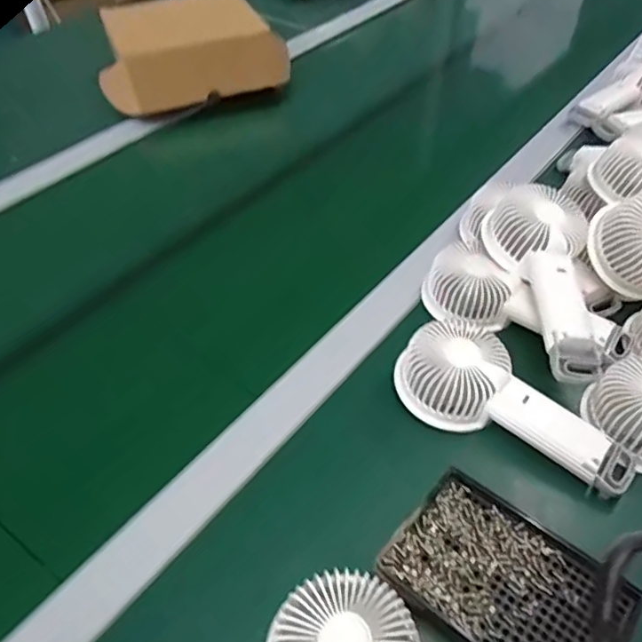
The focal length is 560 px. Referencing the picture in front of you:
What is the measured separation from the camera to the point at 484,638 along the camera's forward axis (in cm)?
31.6

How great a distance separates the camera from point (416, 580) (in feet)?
1.12

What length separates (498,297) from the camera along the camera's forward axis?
48.2cm

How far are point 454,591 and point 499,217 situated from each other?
12.08 inches

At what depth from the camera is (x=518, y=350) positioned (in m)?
0.49

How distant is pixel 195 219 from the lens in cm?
81.9

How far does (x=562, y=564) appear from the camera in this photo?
343mm

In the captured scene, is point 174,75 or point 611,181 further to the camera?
point 174,75

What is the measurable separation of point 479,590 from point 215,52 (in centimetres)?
69.8

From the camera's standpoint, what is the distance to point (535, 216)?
475mm

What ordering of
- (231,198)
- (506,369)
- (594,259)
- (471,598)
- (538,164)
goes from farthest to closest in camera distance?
1. (231,198)
2. (538,164)
3. (594,259)
4. (506,369)
5. (471,598)

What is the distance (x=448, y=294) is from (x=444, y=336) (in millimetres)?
64

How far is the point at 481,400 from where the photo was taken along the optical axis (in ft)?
1.35

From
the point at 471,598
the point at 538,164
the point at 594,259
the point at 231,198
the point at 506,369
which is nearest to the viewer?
the point at 471,598

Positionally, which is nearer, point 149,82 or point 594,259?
point 594,259

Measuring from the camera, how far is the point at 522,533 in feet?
1.17

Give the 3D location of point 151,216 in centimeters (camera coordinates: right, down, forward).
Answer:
(-23.1, -14.2, 78.3)

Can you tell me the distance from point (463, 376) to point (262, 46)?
1.845 ft

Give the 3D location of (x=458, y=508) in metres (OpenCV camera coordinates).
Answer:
(0.092, 0.126, 0.370)

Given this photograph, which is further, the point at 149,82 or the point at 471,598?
the point at 149,82

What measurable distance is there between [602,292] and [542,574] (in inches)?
10.33

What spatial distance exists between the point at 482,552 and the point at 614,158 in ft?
1.30

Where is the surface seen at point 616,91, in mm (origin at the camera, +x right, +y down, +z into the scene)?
(387, -301, 733)
